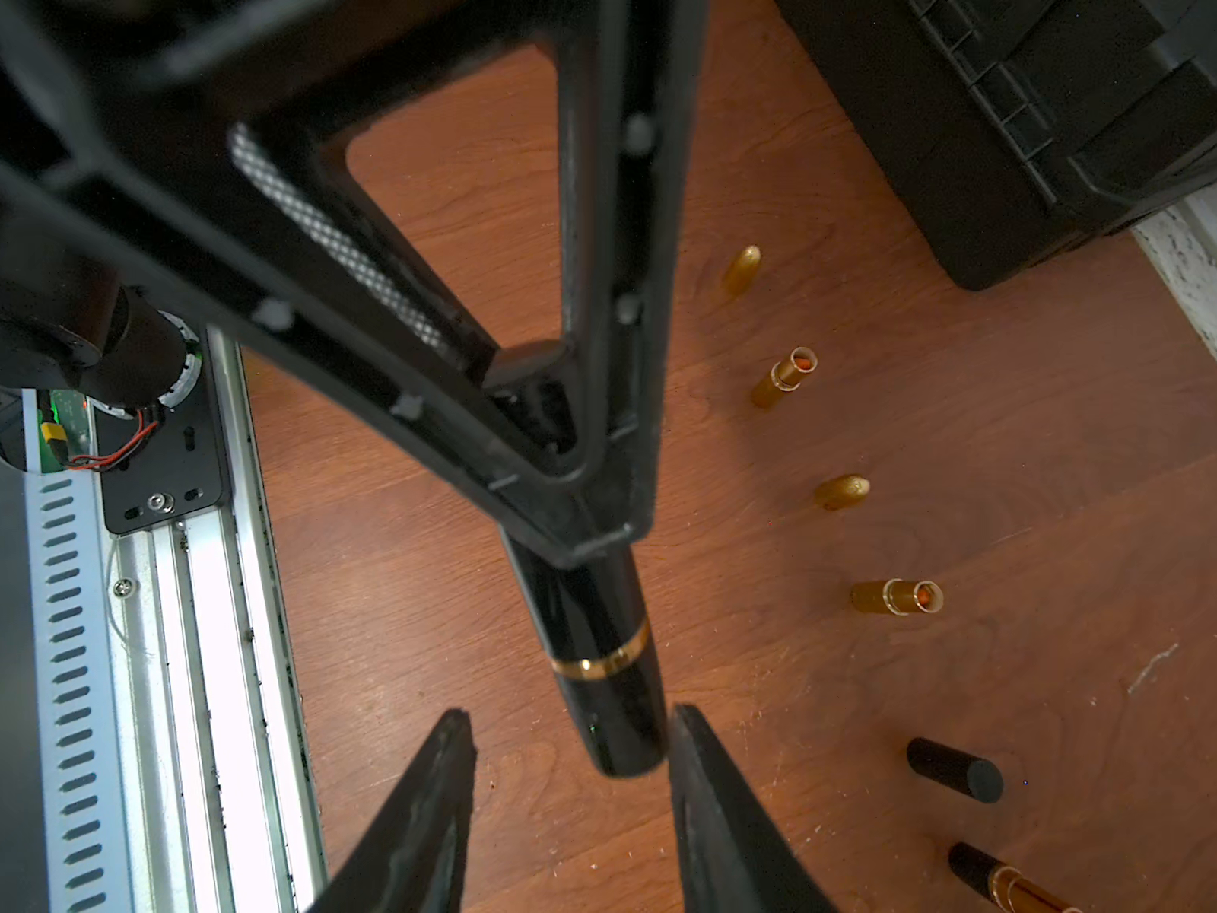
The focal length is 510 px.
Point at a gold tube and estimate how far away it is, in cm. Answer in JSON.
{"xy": [781, 382], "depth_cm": 33.3}
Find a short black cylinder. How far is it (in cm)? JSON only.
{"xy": [964, 771], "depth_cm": 27.4}
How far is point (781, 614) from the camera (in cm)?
33.0
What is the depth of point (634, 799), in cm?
29.8
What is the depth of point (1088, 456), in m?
0.37
